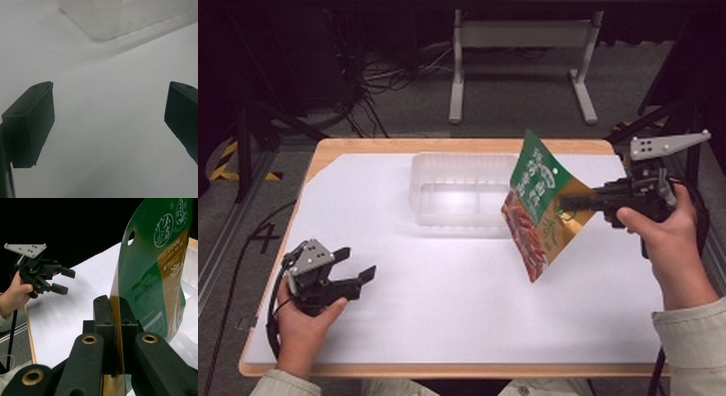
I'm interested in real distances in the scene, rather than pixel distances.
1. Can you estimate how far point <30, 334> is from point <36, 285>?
14.3 cm
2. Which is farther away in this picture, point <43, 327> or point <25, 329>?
Point <25, 329>
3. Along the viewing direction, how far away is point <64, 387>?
4.8 cm
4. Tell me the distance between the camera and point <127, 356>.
7.9 cm
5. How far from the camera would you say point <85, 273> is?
59.7 cm
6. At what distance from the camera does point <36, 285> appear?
41.6 cm
